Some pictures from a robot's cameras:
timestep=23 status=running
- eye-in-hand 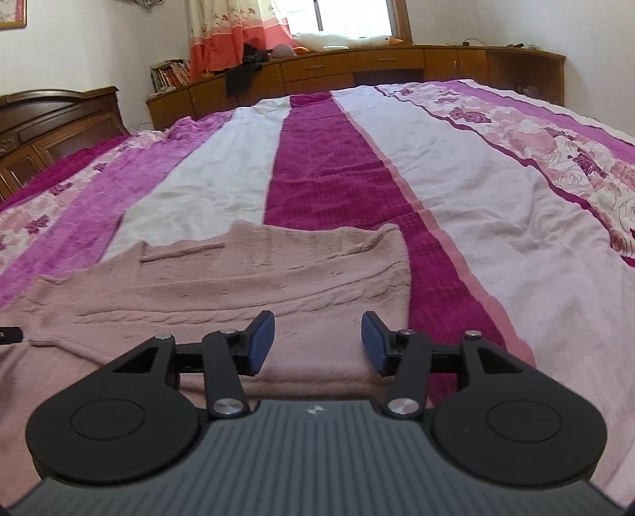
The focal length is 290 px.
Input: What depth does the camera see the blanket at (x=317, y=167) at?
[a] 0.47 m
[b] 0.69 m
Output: [a]
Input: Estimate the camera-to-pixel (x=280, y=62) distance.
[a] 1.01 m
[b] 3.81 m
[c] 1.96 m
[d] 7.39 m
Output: [c]
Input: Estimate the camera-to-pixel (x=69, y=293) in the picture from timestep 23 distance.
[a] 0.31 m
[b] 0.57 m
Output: [a]
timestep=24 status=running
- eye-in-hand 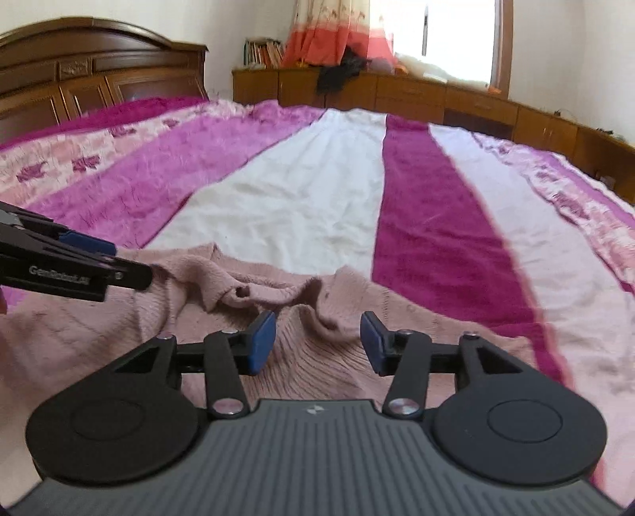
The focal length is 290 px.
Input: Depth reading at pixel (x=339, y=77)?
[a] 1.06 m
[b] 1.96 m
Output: [b]
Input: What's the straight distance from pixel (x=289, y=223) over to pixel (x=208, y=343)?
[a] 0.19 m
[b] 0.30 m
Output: [b]
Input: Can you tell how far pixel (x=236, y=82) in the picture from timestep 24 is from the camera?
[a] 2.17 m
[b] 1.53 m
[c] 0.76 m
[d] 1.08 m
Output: [a]
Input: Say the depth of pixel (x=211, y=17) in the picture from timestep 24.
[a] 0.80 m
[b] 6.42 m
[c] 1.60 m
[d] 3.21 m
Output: [c]
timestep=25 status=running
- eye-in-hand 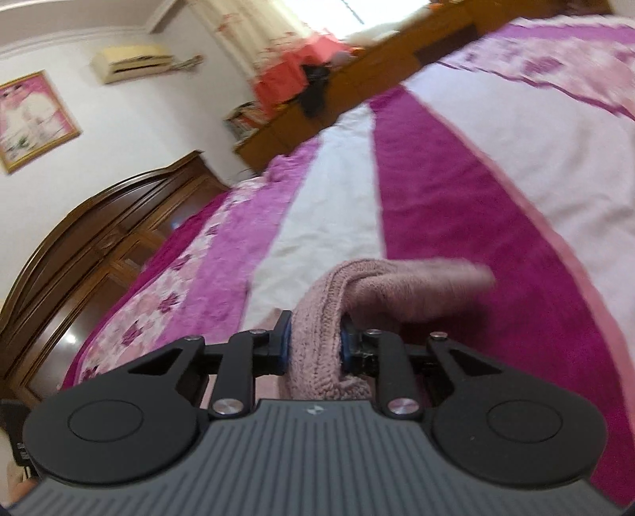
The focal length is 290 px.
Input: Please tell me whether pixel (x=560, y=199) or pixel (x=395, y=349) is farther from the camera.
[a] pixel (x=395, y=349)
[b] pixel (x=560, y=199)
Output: [b]
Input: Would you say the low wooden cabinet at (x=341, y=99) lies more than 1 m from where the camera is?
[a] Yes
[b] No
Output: [a]
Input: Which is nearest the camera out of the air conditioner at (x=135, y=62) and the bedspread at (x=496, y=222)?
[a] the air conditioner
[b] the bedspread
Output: [b]
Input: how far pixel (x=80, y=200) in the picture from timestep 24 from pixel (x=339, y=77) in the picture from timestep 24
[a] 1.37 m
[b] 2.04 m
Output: [b]
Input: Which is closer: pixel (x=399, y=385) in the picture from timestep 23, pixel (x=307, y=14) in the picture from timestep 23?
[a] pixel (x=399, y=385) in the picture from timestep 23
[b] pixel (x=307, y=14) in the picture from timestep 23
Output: [a]
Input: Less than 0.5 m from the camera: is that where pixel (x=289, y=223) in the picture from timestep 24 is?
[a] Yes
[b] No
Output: [a]
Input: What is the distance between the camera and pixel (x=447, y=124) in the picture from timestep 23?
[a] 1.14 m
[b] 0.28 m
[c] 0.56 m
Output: [c]
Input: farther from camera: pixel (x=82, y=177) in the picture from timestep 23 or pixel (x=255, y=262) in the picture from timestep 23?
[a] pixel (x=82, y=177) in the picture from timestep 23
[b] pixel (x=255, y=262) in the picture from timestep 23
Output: [a]
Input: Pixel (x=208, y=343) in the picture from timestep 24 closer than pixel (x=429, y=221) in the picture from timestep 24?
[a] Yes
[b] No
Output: [a]
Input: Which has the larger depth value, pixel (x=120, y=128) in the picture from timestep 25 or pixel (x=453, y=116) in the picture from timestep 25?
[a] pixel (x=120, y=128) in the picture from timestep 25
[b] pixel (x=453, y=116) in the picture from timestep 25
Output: [a]
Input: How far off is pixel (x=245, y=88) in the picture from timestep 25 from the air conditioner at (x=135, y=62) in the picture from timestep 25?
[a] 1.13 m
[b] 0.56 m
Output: [a]
